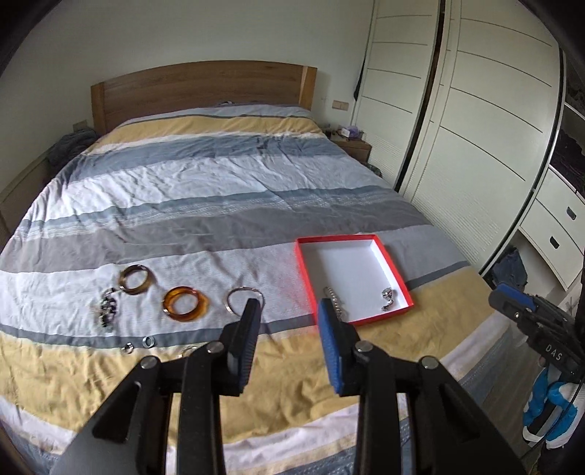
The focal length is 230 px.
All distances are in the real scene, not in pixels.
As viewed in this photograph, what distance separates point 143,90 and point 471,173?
2300 millimetres

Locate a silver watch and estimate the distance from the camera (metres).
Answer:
(387, 297), 0.437 metres

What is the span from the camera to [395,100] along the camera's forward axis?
134.1cm

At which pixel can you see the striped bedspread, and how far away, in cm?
(219, 182), 71.7 cm

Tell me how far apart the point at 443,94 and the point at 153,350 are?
1.810 meters

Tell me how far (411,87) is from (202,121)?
4.867 ft

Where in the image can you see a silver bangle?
(244,296)

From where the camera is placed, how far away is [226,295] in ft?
1.318

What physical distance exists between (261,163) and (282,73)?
1.164m

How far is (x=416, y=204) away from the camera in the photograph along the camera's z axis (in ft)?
4.705

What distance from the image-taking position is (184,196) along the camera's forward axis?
63.4 cm

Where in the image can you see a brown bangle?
(135, 279)

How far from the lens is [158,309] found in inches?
13.68

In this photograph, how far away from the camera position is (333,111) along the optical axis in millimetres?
1819

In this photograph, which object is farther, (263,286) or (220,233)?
(220,233)

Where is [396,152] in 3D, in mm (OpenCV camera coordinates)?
(833, -728, 1499)

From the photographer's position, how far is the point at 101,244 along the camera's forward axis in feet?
1.421

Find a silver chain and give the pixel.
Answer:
(331, 293)

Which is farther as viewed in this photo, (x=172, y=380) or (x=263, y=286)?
(x=263, y=286)

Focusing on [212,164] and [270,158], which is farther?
[270,158]

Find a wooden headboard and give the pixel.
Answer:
(201, 91)

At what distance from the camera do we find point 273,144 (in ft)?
3.555

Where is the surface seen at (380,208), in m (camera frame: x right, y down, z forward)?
(0.312, -0.127, 0.716)
